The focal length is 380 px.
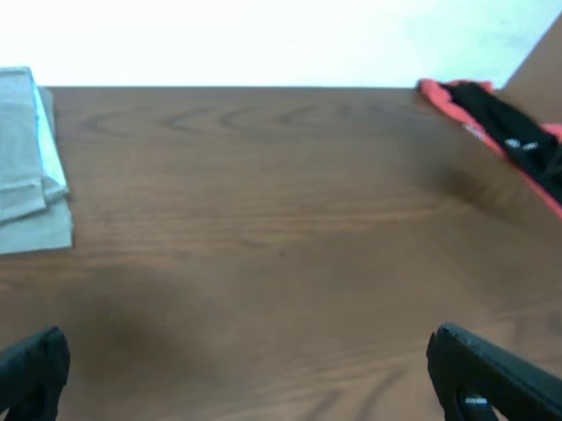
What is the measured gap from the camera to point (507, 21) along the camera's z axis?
832mm

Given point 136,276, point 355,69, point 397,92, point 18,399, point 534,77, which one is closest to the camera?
point 18,399

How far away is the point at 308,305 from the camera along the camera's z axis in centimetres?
43.1

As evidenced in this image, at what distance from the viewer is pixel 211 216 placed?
474mm

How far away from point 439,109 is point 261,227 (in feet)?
1.853

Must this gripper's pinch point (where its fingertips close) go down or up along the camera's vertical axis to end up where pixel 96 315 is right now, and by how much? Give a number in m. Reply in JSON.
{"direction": "down", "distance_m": 0.068}

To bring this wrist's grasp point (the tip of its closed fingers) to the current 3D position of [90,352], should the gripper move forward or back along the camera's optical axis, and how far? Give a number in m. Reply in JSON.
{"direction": "forward", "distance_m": 0.235}

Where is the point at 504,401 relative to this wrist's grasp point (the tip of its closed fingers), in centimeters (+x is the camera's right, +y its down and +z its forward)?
(5.0, 0.1, -2.2)

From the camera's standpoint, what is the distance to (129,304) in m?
0.370

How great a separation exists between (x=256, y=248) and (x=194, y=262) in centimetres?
7.9

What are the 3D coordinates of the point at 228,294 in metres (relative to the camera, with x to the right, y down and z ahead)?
(-0.057, 0.091, 0.410)

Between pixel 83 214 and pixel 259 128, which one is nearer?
pixel 83 214

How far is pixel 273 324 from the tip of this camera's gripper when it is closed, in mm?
320

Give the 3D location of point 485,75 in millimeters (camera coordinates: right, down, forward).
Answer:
(483, -322, 942)

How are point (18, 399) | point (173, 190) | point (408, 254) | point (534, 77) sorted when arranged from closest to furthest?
point (18, 399), point (173, 190), point (408, 254), point (534, 77)

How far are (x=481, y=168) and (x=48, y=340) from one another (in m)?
0.783

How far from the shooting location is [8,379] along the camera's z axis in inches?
2.66

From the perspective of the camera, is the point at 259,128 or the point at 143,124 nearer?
the point at 143,124

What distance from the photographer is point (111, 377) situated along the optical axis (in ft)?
1.057

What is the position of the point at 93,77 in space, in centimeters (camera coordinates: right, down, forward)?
(-29.7, -21.0, 57.5)

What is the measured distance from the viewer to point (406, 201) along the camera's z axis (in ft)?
1.986

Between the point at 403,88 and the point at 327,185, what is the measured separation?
42.4cm

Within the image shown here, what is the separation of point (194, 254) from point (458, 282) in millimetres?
347

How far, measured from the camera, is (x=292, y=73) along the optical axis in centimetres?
72.0

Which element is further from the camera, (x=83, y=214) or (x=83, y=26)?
(x=83, y=26)

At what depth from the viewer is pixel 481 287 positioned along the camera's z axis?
0.529 metres

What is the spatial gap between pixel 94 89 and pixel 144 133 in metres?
0.130
